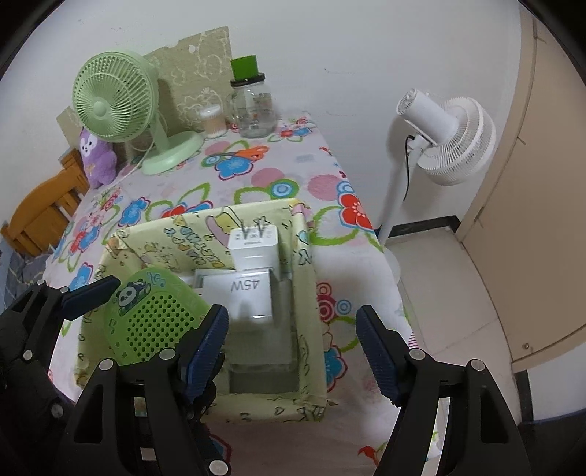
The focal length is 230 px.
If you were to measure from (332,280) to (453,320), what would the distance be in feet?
3.235

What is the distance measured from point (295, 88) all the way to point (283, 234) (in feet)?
1.643

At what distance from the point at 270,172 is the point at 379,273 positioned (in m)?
0.238

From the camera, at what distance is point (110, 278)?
12.6cm

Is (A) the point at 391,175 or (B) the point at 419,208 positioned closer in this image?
(A) the point at 391,175

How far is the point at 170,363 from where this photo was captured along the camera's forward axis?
6.7 centimetres

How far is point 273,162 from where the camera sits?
1.236 ft

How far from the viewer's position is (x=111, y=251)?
0.170 meters

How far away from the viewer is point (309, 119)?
1.572ft

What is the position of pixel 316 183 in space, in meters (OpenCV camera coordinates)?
(0.038, -0.102, 0.329)

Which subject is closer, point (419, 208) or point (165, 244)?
point (165, 244)

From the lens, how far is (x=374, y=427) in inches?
5.66

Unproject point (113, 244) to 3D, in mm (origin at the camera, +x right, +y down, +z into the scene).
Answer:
(-177, -7, 174)

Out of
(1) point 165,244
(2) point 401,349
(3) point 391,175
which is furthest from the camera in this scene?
(3) point 391,175

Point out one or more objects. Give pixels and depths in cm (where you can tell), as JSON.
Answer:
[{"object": "charger", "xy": [254, 249], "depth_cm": 17.1}, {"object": "green lid", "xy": [245, 67], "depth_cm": 31.7}, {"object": "cotton-swab tub", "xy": [214, 122], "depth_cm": 45.2}, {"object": "white floor fan", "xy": [446, 135], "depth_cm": 41.7}, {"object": "flowered tablecloth", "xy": [256, 179], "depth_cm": 35.0}, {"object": "green desk fan", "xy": [117, 102]}]

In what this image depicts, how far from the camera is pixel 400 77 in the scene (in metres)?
0.451

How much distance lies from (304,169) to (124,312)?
323 mm

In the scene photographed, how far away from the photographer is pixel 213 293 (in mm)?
165
